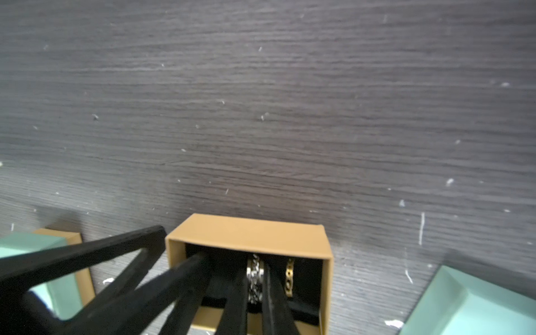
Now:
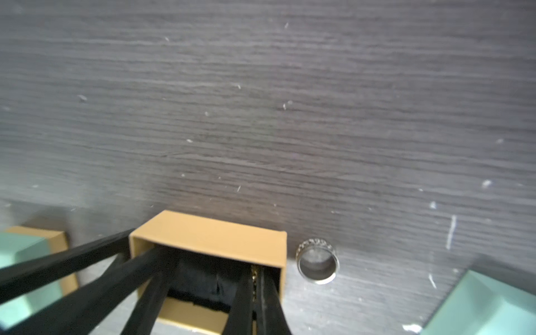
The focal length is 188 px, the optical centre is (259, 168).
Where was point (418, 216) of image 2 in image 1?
[389, 214]
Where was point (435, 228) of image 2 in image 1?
[406, 224]
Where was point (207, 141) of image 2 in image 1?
[198, 150]
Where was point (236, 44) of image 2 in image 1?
[219, 66]
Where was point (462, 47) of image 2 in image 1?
[414, 59]
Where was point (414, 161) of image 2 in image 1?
[380, 163]
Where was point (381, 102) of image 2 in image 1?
[346, 111]
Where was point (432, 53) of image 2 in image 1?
[387, 66]
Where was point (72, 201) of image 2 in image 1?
[87, 205]
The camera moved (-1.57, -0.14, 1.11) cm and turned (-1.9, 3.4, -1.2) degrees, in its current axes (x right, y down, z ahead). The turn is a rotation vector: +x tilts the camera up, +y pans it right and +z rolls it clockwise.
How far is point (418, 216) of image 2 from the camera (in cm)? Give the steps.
Same point in image 1: (389, 214)
Lens distortion: small
Corrected for the turn = (389, 214) rotated by (1.9, -3.4, 1.2) degrees = (371, 208)
Shift in x = 371 - 418 = -47 px
Pixels from centre = 371 - 259 = 112 px
Depth = (focal length * move right - pixels from centre * move ahead) / shift = (188 * (-1.57) - 112 * 1.11) / (-47) = (-295.16 - 124.32) / (-47) = -419.48 / (-47) = 8.9 cm
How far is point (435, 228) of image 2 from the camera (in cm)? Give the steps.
Same point in image 1: (406, 224)
Lens distortion: small
Corrected for the turn = (406, 224) rotated by (1.9, -3.4, 1.2) degrees = (387, 218)
Shift in x = 387 - 435 = -48 px
Pixels from centre = 387 - 259 = 128 px
Depth = (focal length * move right - pixels from centre * move ahead) / shift = (188 * (-1.57) - 128 * 1.11) / (-48) = (-295.16 - 142.08) / (-48) = -437.24 / (-48) = 9.1 cm
